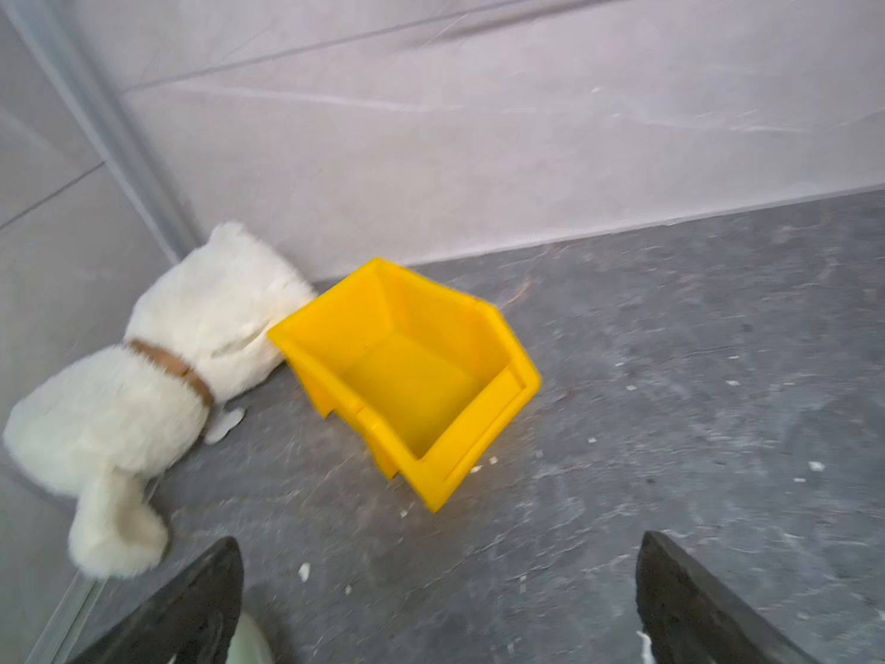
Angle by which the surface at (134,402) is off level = 48°
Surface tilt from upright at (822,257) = 90°
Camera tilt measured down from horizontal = 40°
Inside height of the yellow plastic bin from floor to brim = 0.073 meters
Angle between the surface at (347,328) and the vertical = 4°
